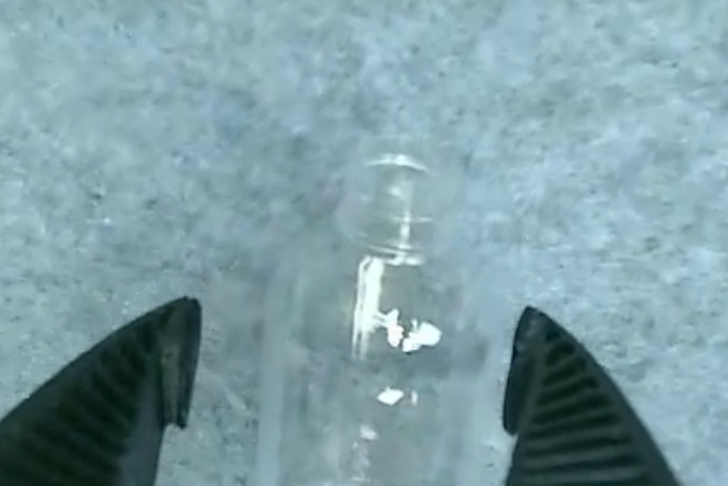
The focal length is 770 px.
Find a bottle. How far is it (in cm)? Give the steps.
Pixel: (374, 367)
Endpoints: (263, 362), (483, 373)
Size in the image = √((483 − 263)² + (373 − 362)²) = 220 px
Real size ≈ 4.6 cm
Distance = focal length × real size ÷ size in the image = 770 × 4.6 ÷ 220 = 16.1 cm
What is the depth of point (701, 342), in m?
0.151
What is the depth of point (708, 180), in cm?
13.7
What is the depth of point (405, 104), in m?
0.137
